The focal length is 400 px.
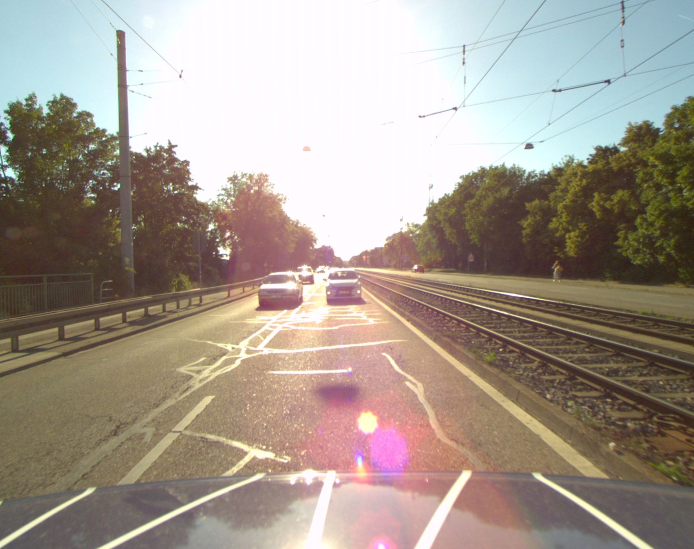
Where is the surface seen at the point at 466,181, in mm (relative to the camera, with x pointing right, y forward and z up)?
(21313, 72752, 16638)

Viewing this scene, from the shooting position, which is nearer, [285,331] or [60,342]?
[60,342]

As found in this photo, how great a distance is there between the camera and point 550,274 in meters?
44.1

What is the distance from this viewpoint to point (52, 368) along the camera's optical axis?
698cm

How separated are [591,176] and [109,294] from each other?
37.8 metres

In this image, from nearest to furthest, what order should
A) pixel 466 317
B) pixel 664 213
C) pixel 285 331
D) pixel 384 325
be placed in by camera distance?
pixel 285 331 → pixel 384 325 → pixel 466 317 → pixel 664 213

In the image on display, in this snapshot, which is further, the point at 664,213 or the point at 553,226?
the point at 553,226

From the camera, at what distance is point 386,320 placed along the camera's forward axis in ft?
45.7

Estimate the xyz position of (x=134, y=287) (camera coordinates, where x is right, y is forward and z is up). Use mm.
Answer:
(-10545, 19376, -672)

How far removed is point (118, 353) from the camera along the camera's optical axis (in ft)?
27.4

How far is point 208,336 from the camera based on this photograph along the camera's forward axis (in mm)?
10207

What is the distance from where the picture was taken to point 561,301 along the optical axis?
20.2m

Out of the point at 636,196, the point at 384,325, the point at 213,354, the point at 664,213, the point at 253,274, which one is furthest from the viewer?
the point at 253,274

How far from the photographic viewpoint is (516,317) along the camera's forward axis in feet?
40.7

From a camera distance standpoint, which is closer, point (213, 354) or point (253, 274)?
point (213, 354)

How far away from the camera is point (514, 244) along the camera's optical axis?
50421 millimetres

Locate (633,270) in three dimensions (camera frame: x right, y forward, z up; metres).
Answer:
(21.12, 30.45, 0.28)

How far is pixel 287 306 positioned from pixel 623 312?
13117 mm

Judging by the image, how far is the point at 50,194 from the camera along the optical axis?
19422mm

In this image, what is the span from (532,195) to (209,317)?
53.8 metres

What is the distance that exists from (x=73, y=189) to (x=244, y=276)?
1099 inches

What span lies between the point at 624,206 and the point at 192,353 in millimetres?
33151

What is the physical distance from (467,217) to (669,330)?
58.0 metres
